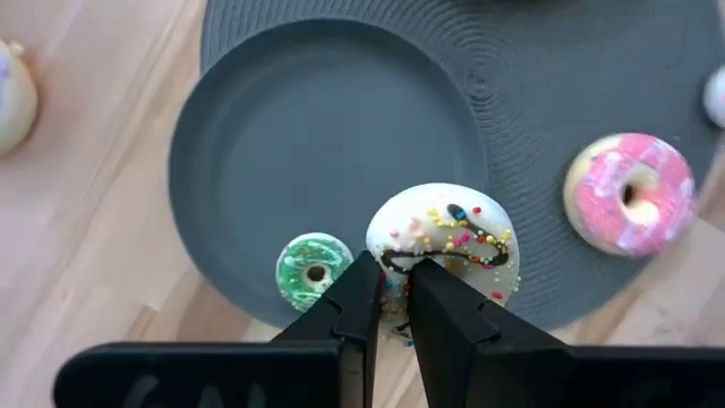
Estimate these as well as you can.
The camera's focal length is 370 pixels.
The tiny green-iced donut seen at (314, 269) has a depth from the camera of 8.9 inches.
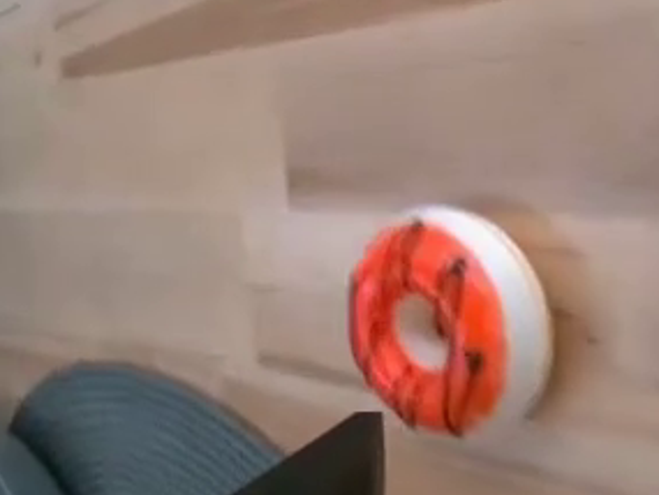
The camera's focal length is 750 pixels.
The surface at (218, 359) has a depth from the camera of 10.1 inches.
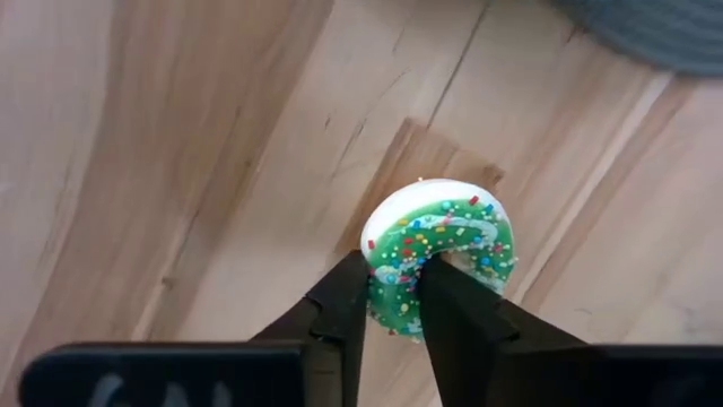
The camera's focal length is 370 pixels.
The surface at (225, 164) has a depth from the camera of 3.5 inches.
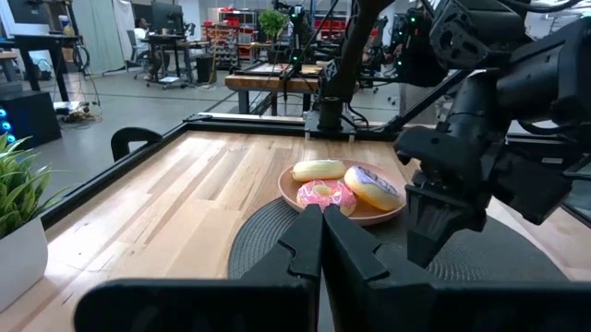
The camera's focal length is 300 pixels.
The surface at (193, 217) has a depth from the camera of 15.9 inches.
